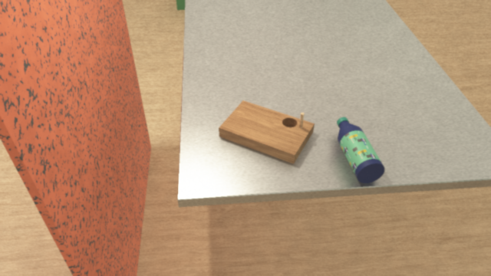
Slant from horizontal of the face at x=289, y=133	0°
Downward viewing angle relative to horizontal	42°
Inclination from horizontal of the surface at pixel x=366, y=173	90°
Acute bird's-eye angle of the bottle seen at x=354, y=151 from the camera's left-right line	80°
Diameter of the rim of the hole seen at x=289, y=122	1.6 inches
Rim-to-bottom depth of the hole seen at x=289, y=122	1.2 inches
